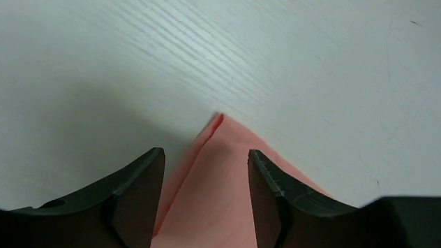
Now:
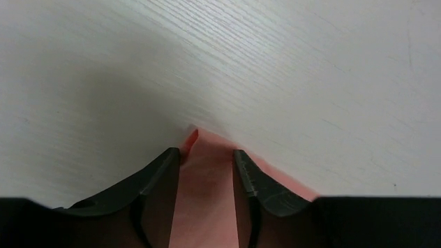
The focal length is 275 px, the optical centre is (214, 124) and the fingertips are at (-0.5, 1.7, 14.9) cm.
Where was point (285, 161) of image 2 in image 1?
[290, 152]
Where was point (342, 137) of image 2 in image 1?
[336, 135]
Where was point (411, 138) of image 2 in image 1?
[391, 141]
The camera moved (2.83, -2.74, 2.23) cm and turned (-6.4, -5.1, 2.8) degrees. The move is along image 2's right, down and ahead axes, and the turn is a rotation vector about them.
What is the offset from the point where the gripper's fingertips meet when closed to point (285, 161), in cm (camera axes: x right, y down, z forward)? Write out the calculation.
Match in image 1: (290, 152)
Lens distortion: small
Without the rotation = (290, 152) rotated by (6.4, 5.1, -2.8) degrees = (317, 117)
Parallax in y = 117 - 161 = -44 px
Pixels from centre = 117 - 124 = -7 px
Depth = (focal length * move down - pixels from centre * move ahead) / parallax = (275 * (-2.74) - (-7) * 2.23) / (-44) = (-753.5 - (-15.61)) / (-44) = -737.89 / (-44) = 16.8 cm
Right of the camera = (x - centre x) * depth / focal length = (285 - 214) * 16.8 / 275 = 4.3 cm
Down from the camera = (y - centre y) * depth / focal length = (161 - 124) * 16.8 / 275 = 2.3 cm
From the fingertips = (right, down, depth) - fingertips = (4.3, 2.3, 16.8) - (-0.5, 1.7, 14.9) = (4.8, 0.6, 1.9) cm
Would closing now pinch that exact spot? no
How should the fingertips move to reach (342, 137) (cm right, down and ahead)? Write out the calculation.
Match in image 1: (336, 135)
Lens distortion: small
Without the rotation = (336, 135) rotated by (6.4, 5.1, -2.8) degrees = (367, 97)
Parallax in y = 97 - 137 = -40 px
Pixels from centre = 97 - 124 = -27 px
Depth = (focal length * move down - pixels from centre * move ahead) / parallax = (275 * (-2.74) - (-27) * 2.23) / (-40) = (-753.5 - (-60.21)) / (-40) = -693.29 / (-40) = 17.3 cm
Right of the camera = (x - centre x) * depth / focal length = (342 - 214) * 17.3 / 275 = 8.1 cm
Down from the camera = (y - centre y) * depth / focal length = (137 - 124) * 17.3 / 275 = 0.8 cm
From the fingertips = (right, down, depth) - fingertips = (8.1, 0.8, 17.3) - (-0.5, 1.7, 14.9) = (8.6, -0.9, 2.4) cm
Would closing now pinch that exact spot? no
